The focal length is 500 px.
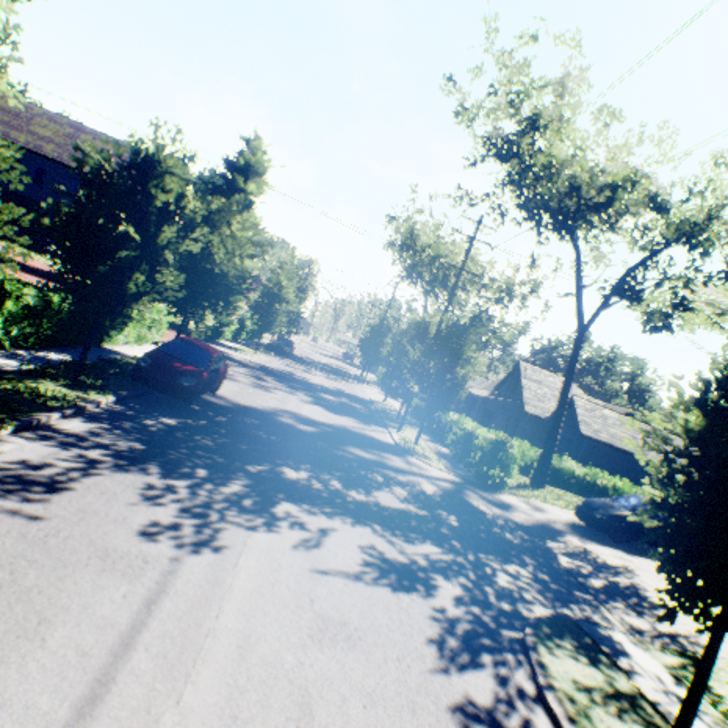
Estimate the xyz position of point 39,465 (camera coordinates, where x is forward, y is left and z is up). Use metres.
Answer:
(8.13, 4.99, -1.57)

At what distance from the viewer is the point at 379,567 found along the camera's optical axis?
8.89 meters

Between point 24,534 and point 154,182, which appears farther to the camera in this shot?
point 154,182

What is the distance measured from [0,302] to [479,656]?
13.0 m

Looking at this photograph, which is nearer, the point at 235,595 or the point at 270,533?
the point at 235,595

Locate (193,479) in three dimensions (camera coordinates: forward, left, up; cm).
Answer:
(978, 320, -219)

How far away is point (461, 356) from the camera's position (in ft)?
74.0

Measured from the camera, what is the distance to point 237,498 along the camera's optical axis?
964 cm

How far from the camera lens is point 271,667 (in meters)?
5.46

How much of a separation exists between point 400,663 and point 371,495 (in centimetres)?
672

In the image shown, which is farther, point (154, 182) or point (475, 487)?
point (475, 487)

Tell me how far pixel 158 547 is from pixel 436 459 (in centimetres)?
1586

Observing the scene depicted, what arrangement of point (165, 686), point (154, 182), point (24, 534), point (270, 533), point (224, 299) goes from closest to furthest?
point (165, 686)
point (24, 534)
point (270, 533)
point (154, 182)
point (224, 299)

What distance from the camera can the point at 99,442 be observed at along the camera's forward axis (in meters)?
9.96

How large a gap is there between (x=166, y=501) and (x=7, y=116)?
47628 millimetres

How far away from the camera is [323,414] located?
76.0ft

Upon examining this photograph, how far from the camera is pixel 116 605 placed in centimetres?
558

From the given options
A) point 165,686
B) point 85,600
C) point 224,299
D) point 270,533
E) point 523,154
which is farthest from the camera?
point 523,154

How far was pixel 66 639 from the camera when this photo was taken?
4.88m

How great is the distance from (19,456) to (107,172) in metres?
6.81

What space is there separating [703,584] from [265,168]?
34653 millimetres

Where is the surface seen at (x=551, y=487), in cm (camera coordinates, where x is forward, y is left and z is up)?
(2767, -1059, -691)

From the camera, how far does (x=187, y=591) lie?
20.5 ft
